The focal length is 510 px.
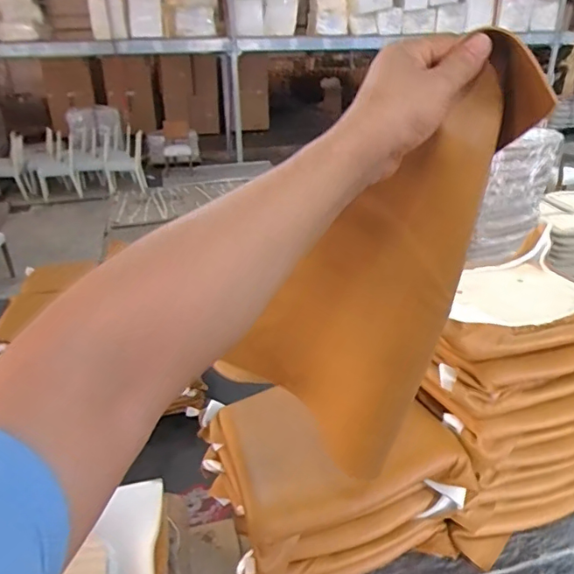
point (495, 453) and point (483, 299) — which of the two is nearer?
point (495, 453)

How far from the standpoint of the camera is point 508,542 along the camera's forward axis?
122.8 centimetres

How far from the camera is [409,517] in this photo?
114.6 cm

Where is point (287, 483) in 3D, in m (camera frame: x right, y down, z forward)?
(0.001, 0.440, 1.133)

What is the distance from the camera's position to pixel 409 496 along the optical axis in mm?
1118

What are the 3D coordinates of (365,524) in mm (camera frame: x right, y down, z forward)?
(171, 519, 1106)

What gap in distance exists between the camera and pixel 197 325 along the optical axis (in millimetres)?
302

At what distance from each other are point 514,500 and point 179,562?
0.80m

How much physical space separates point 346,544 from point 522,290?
737 millimetres

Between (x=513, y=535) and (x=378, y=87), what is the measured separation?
1264 mm

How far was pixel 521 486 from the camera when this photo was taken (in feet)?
3.93

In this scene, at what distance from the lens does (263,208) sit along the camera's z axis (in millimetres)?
316

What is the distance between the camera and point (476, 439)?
1.09m

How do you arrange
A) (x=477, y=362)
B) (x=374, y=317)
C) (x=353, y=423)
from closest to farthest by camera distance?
1. (x=374, y=317)
2. (x=353, y=423)
3. (x=477, y=362)

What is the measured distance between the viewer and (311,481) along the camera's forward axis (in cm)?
111.2

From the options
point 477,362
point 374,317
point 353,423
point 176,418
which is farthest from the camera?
point 176,418

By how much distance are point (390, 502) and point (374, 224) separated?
81.4 cm

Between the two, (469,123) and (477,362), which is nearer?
(469,123)

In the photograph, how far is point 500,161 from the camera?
2478mm

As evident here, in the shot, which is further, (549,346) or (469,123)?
(549,346)

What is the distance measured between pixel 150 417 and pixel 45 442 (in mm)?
61

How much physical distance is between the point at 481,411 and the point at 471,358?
0.12m

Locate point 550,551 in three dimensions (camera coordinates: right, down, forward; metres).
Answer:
(0.628, 0.630, 1.204)
